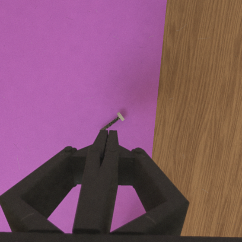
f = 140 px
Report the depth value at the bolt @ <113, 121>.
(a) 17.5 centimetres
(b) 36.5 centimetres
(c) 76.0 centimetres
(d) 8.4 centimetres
a
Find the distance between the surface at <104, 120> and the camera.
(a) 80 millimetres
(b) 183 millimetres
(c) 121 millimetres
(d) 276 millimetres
b
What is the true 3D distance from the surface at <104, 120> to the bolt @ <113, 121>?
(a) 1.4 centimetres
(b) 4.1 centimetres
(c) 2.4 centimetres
a
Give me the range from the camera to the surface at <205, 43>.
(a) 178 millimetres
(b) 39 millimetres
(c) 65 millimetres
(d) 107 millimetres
a
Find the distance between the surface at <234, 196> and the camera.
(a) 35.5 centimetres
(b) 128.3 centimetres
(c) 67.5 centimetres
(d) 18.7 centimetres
d
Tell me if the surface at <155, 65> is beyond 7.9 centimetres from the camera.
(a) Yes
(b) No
a
